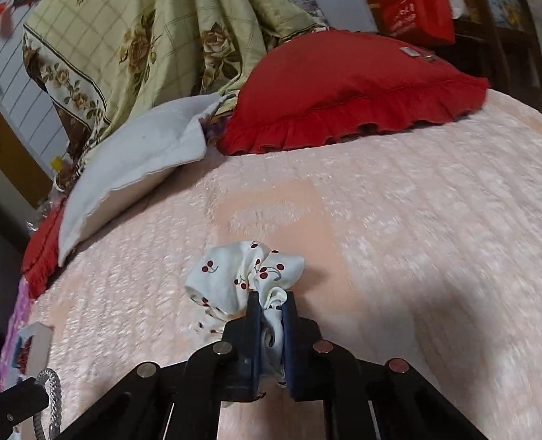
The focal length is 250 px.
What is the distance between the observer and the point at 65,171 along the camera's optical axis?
77.7 cm

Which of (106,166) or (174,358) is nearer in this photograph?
(174,358)

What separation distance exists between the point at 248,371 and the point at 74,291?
0.395 metres

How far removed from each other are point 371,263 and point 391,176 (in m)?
0.085

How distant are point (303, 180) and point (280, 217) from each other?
0.046 meters

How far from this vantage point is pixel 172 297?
19.4 cm

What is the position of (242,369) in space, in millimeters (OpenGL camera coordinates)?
(-9, -49, -69)

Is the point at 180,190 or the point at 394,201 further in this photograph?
the point at 180,190

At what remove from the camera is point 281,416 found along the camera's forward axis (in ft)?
0.323

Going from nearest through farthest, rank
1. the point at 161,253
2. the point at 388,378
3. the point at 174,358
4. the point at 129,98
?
the point at 388,378, the point at 174,358, the point at 161,253, the point at 129,98

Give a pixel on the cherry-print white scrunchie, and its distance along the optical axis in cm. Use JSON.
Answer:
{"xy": [239, 277], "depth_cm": 12.3}

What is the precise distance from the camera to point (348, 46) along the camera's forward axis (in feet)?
0.809

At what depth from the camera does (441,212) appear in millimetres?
141

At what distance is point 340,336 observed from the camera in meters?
0.119

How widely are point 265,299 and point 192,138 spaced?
237 mm

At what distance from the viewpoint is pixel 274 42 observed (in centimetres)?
69.4

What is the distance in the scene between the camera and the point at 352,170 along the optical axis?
0.681ft

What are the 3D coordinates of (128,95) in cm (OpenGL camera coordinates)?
(-50.5, 46.1, -69.5)
